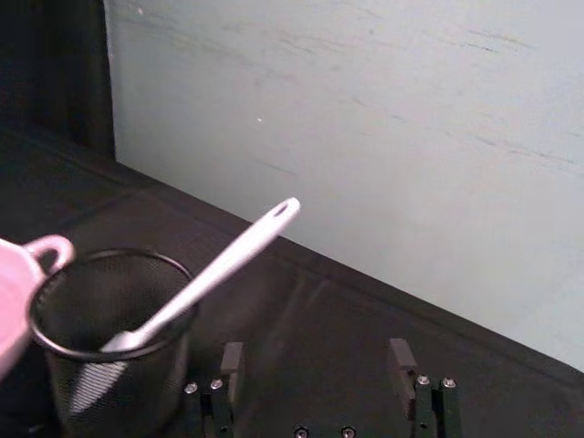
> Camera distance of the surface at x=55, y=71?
79.3 centimetres
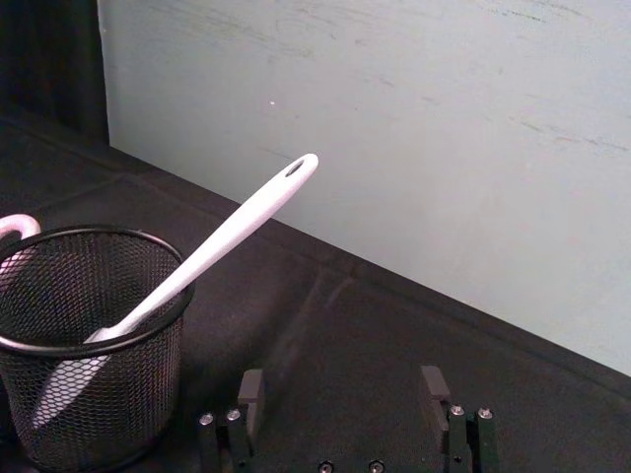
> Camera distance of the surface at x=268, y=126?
73.5 centimetres
